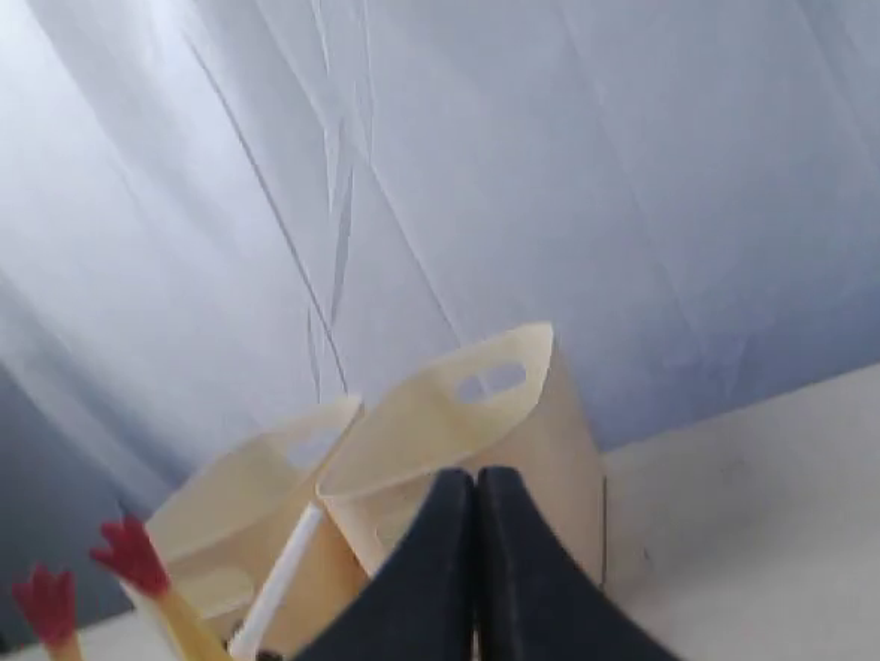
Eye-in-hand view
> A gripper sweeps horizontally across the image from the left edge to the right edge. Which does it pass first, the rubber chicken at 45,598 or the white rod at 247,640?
the rubber chicken
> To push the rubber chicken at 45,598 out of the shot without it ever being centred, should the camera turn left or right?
right
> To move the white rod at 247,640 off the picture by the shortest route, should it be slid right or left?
left
